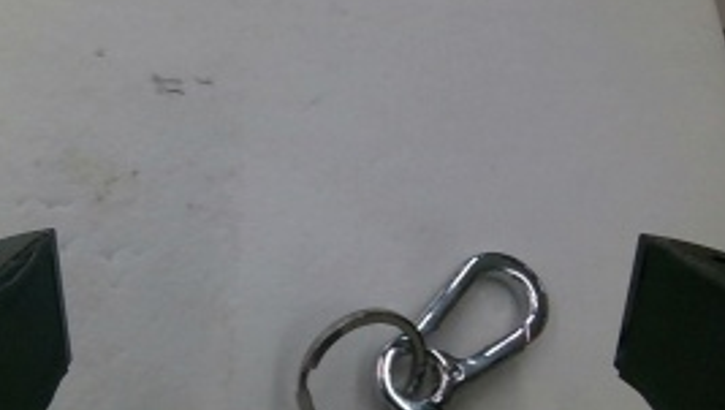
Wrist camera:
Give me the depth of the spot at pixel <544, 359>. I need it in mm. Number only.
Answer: 144
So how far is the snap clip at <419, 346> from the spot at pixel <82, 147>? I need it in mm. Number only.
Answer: 94
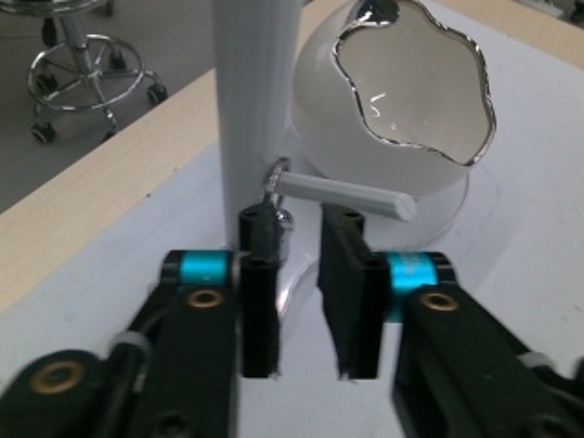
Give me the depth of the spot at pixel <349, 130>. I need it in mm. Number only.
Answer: 219
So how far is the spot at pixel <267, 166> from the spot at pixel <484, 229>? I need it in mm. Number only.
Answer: 237
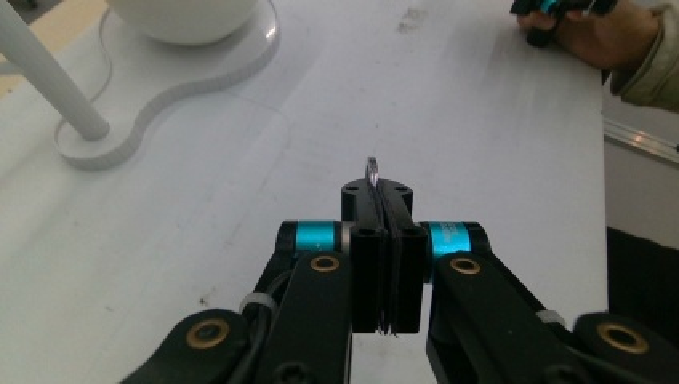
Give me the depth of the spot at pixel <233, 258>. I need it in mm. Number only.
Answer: 238
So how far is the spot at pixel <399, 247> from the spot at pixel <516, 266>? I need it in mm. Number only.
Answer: 209
